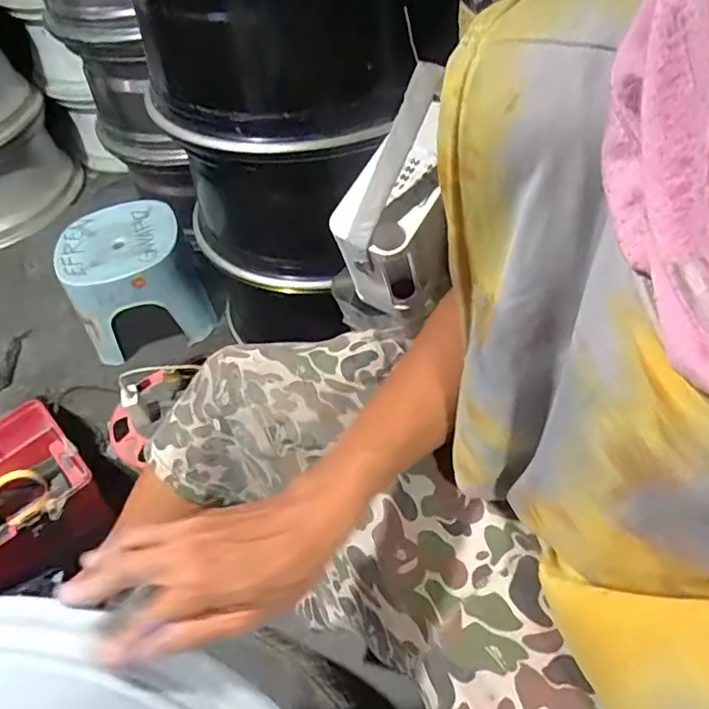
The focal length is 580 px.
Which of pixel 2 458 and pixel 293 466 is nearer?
pixel 293 466

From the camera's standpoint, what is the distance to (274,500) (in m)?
0.395

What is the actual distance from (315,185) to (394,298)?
0.180 meters

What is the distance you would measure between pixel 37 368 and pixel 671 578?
4.121ft

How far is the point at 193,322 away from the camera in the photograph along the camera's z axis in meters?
1.164

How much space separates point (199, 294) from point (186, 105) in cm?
45.7

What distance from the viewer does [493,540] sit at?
450 mm

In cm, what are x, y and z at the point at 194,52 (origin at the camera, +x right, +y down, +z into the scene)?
(-19.1, -36.1, 69.4)

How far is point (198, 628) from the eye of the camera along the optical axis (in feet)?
1.187

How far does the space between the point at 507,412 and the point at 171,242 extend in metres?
0.893

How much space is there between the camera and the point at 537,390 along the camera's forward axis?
0.336 meters

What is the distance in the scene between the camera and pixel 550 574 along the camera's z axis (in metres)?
0.382

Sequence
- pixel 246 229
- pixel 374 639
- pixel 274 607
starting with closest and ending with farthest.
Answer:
1. pixel 274 607
2. pixel 374 639
3. pixel 246 229

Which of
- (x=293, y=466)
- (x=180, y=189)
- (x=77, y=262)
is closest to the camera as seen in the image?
(x=293, y=466)

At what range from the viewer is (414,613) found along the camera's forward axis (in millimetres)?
457

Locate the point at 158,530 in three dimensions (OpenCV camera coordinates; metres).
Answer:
(-0.135, 0.121, 0.398)

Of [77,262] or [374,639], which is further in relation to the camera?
[77,262]

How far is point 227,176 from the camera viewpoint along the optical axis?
0.775m

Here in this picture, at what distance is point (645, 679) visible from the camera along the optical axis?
0.276 metres

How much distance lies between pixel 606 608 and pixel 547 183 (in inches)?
9.08

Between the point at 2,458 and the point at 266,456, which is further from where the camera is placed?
the point at 2,458

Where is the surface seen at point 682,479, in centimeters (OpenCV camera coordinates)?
(12.5, 4.8, 22.2)

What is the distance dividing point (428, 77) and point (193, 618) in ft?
1.740
